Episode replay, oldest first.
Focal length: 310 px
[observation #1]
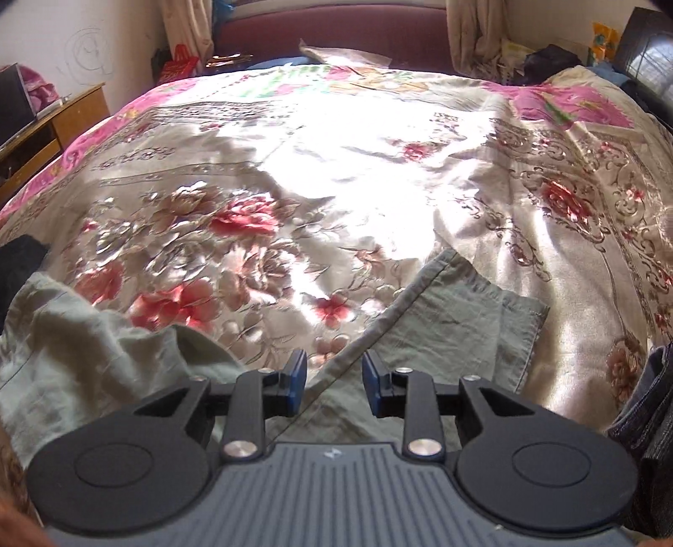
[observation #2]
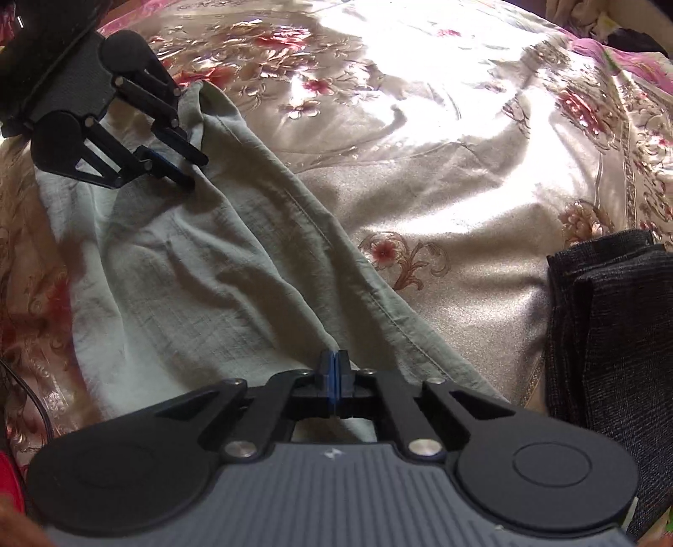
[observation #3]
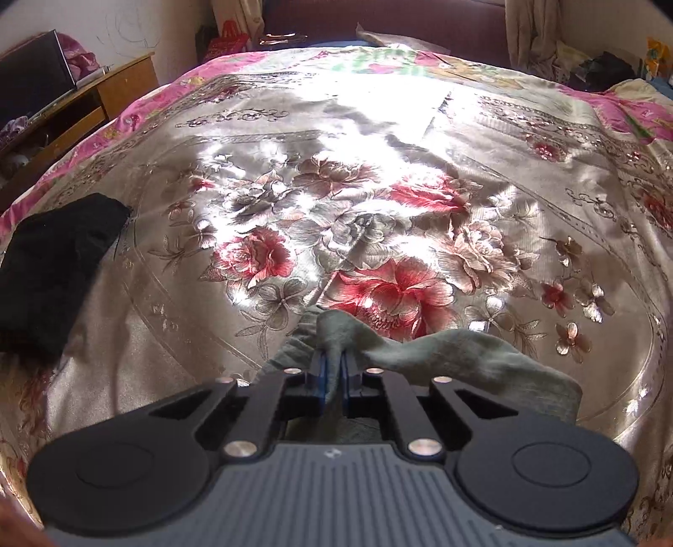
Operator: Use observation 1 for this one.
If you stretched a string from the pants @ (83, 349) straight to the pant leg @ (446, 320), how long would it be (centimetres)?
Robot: 33.2 cm
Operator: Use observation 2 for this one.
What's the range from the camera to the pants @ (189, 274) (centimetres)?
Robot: 19.6 cm
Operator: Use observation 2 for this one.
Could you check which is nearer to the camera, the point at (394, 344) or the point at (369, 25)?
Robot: the point at (394, 344)
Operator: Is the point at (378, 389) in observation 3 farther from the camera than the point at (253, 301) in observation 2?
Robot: no
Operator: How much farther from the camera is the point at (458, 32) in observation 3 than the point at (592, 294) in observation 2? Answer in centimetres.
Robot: 118.8 cm
